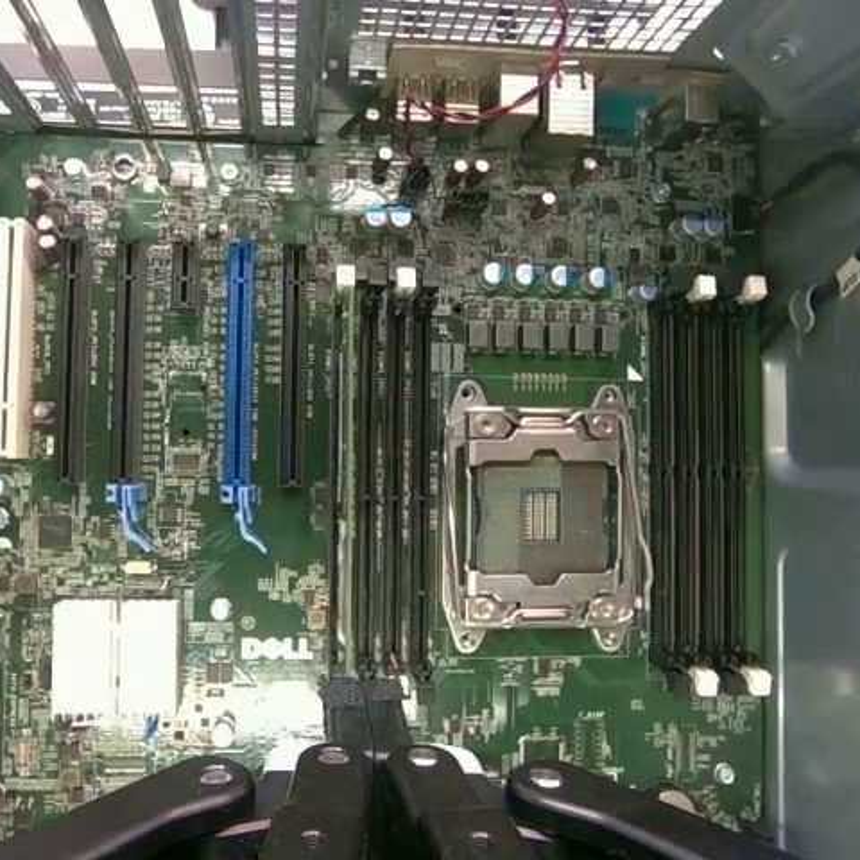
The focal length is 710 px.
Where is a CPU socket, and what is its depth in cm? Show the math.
Pixel: (541, 541)
Edge pixels: (543, 410), (546, 628)
Apparent span = √((546 − 543)² + (628 − 410)²) = 218 px
Real span ≈ 8.4 cm
Distance from the camera = focal length × real span / apparent span = 710 × 8.4 / 218 = 27.4 cm
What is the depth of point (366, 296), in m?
0.27
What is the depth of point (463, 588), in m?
0.27
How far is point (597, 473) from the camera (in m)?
0.27
